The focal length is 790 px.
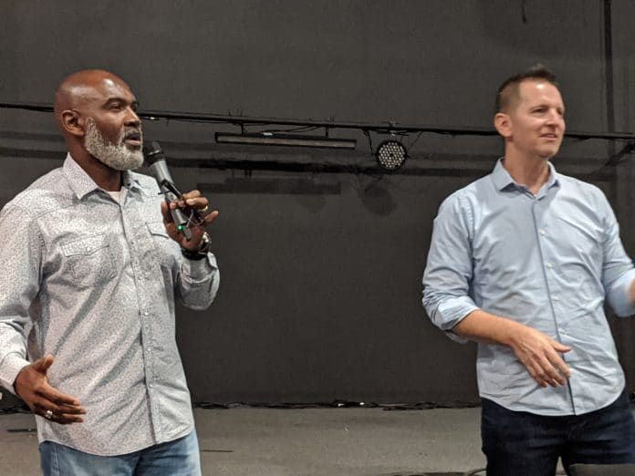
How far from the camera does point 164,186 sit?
1.66 metres

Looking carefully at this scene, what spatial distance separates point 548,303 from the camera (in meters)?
1.82

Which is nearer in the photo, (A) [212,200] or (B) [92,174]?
(B) [92,174]

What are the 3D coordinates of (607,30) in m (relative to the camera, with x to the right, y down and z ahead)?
(2.65, -1.90, 7.20)

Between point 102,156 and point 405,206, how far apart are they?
17.2 feet

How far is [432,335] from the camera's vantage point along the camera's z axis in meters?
6.79

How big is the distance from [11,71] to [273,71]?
2.09 m

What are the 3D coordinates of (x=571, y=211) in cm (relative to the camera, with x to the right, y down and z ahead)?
(62, -7, 191)

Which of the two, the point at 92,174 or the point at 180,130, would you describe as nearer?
the point at 92,174

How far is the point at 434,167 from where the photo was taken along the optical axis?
6918 millimetres

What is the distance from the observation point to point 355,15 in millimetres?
6805

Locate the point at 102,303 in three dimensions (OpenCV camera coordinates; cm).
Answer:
(-45, 14, 164)

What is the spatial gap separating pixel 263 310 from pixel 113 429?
494cm

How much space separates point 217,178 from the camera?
651 centimetres

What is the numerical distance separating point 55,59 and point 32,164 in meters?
0.86

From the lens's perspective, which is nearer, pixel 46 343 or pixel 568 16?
pixel 46 343

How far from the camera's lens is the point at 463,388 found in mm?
6832

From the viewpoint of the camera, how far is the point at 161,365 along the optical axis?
66.6 inches

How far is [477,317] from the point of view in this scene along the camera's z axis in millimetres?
1729

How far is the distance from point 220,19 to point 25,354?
17.7 feet

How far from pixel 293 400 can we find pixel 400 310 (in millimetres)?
1193
